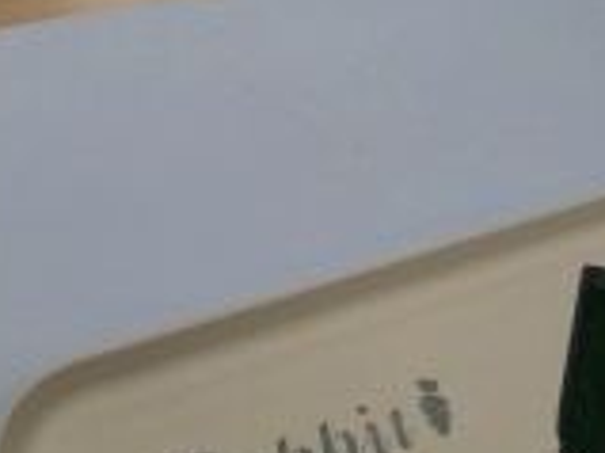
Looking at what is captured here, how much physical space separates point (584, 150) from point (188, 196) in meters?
0.17

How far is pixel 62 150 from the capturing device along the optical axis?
1.066 feet

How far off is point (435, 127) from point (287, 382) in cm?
16.2

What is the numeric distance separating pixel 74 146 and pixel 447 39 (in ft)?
0.67

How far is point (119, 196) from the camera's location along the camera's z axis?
0.31m

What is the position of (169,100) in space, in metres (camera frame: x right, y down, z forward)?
(-0.059, -0.055, 0.362)

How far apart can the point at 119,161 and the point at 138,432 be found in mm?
132

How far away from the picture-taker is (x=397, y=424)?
0.24 m

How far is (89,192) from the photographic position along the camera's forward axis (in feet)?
1.01

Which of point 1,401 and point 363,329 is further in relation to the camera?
point 363,329

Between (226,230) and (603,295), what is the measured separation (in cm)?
21.0

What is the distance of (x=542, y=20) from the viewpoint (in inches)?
18.24

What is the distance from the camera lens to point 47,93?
0.36 m

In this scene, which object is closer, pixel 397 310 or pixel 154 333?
pixel 154 333

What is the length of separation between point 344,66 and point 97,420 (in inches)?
9.12

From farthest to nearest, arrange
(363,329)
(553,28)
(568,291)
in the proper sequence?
(553,28)
(568,291)
(363,329)

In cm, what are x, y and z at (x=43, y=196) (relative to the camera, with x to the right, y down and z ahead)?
(-9.8, -1.2, 30.2)

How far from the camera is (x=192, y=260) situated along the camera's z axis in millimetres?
284

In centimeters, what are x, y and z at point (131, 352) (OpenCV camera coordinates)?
(-5.0, 3.7, 23.6)

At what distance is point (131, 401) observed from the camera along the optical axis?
0.23m

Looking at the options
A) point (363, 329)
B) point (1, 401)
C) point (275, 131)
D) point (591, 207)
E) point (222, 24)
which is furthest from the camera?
point (222, 24)

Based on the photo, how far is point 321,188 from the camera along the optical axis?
325 mm

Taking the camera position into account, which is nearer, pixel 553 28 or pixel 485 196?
pixel 485 196
